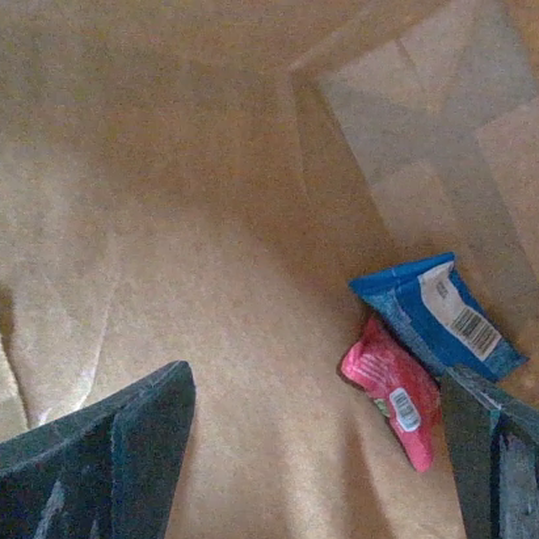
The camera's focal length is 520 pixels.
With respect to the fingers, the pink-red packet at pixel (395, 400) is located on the right.
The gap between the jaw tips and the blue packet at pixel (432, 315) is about 18 centimetres.
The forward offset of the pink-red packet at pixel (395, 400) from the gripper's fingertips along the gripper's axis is 6 centimetres.
